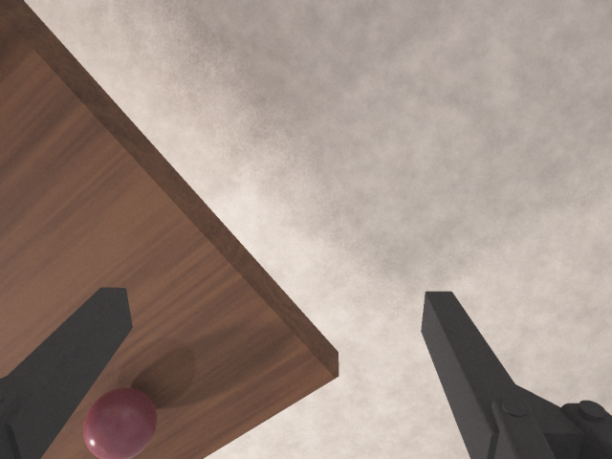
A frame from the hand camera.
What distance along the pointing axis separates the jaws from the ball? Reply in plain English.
About 7.5 cm.
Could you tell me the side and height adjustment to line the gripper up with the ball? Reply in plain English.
Shift it 10.1 cm to the left and 12.4 cm down.
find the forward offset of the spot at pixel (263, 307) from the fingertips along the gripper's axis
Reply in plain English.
11.0 cm from the fingertips.
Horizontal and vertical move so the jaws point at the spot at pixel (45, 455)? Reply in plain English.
18.2 cm to the left and 19.3 cm down, roughly.
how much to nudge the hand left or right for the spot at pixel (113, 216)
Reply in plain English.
Estimate: 10.3 cm to the left.
